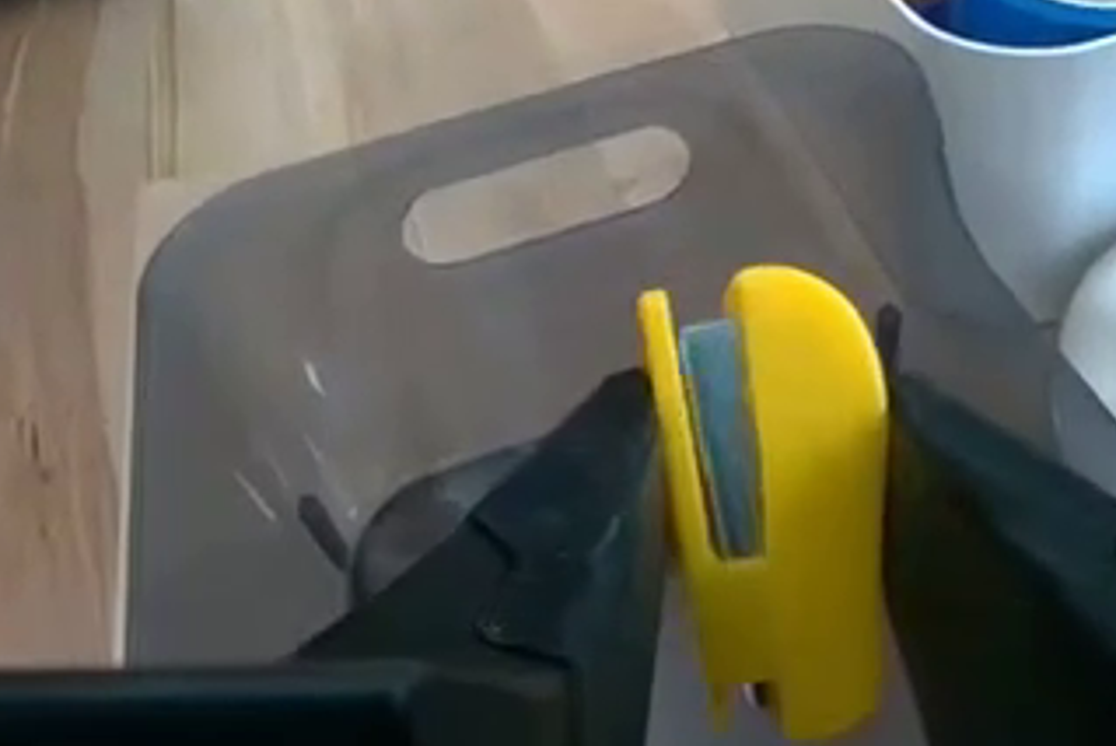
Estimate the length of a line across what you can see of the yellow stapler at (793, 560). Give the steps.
Real span ≈ 4.2 cm
Opposite edges: (749, 267), (821, 738)
Apparent span = sqrt((821 - 749)^2 + (738 - 267)^2) = 476 px
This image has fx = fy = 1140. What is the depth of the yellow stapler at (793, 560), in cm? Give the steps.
Distance = focal length * real span / apparent span = 1140 * 4.2 / 476 = 10.1 cm
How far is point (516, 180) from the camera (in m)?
0.222
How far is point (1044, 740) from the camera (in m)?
0.068
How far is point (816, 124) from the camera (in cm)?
22.5
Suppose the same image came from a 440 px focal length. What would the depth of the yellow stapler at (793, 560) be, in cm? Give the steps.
Distance = focal length * real span / apparent span = 440 * 4.2 / 476 = 3.9 cm
